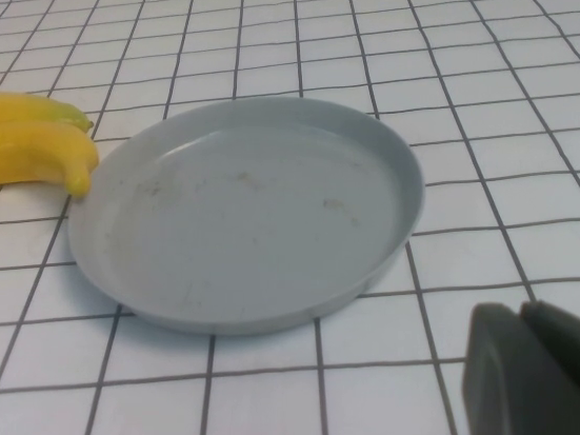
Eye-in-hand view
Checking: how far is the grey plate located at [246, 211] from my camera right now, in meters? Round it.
0.36
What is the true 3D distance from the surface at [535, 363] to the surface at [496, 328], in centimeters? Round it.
1
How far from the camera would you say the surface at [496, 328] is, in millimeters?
96
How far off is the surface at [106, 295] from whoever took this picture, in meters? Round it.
0.30
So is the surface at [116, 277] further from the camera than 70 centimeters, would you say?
nope
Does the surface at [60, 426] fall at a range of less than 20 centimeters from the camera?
nope
